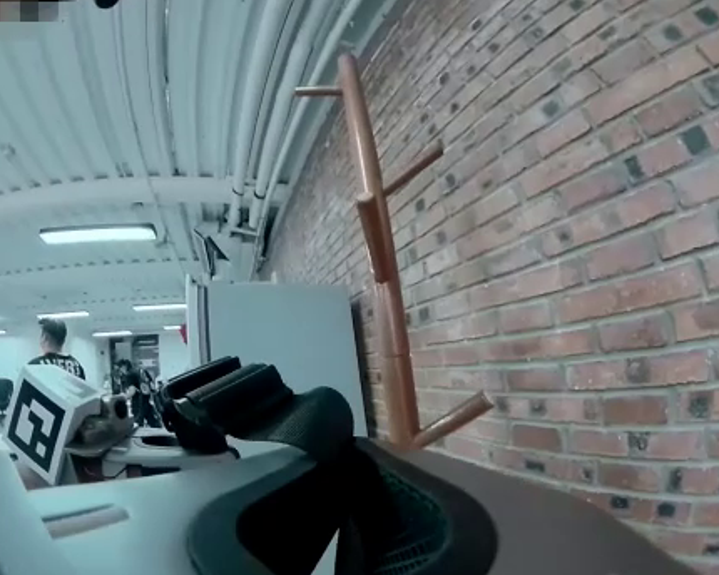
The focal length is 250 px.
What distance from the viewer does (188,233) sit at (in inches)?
107.43

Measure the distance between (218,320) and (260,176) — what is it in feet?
4.322

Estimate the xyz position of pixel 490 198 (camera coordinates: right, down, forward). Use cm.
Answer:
(27.4, -19.4, 49.5)

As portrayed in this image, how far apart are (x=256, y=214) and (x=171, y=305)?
2.829 m

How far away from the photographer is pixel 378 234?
22.1cm

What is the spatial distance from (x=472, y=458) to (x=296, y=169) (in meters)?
1.990

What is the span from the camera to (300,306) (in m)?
0.817

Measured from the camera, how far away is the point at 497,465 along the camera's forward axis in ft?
1.421

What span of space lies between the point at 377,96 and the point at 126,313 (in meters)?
4.789

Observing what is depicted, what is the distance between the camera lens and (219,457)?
0.152 metres

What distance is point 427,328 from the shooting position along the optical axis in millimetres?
658

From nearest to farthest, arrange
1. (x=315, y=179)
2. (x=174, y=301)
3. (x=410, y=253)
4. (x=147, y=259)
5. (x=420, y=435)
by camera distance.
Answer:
1. (x=420, y=435)
2. (x=410, y=253)
3. (x=315, y=179)
4. (x=147, y=259)
5. (x=174, y=301)

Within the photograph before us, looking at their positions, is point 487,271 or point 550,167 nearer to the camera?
point 550,167

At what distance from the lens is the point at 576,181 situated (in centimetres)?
34.0

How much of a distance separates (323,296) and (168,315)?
416.2 cm

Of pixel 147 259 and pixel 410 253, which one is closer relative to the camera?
pixel 410 253

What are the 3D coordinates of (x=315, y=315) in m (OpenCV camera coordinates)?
(-0.149, 0.091, 0.834)

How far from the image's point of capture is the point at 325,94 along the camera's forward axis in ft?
1.214

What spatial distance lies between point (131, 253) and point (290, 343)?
3.664 metres

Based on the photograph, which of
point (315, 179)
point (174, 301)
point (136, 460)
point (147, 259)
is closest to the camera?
point (136, 460)

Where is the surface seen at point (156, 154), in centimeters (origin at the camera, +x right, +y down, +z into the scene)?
(-158.2, -110.6, 159.6)

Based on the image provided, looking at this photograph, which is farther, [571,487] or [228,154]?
[228,154]

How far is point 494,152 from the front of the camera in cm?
47.9
